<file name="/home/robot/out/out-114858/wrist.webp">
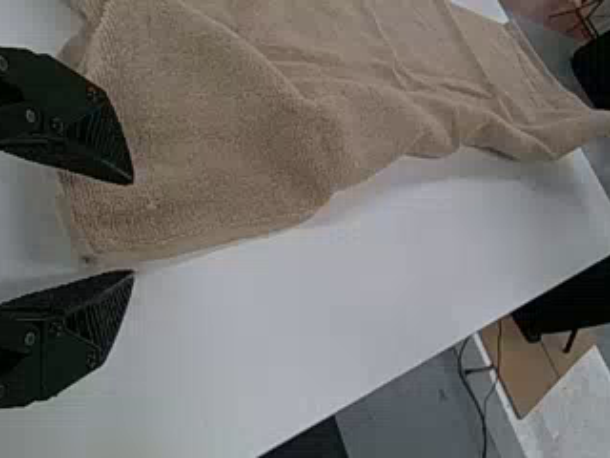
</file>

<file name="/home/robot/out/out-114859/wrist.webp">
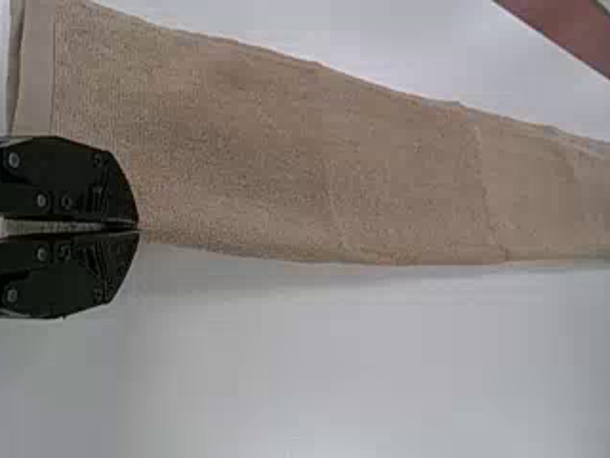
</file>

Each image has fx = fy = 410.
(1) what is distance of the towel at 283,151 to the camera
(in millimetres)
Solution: 290
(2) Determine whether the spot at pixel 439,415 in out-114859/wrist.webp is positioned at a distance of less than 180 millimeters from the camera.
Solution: no
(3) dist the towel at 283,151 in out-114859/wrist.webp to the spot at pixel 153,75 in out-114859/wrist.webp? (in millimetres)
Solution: 97
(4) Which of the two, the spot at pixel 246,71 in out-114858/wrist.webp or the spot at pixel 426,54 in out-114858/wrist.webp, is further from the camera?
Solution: spot at pixel 426,54 in out-114858/wrist.webp
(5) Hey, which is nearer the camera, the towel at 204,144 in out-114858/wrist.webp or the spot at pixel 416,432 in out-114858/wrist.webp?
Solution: towel at 204,144 in out-114858/wrist.webp
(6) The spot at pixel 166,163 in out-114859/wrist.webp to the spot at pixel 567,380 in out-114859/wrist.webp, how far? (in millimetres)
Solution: 451
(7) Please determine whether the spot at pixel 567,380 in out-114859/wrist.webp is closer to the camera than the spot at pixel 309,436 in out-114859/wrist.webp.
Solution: no
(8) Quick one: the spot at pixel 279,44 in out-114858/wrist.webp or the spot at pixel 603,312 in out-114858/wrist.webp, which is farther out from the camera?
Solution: spot at pixel 603,312 in out-114858/wrist.webp
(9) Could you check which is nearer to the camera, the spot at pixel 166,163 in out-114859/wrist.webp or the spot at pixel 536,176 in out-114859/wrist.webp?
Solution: spot at pixel 166,163 in out-114859/wrist.webp
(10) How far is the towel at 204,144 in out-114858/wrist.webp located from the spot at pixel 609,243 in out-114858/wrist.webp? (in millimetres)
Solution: 629
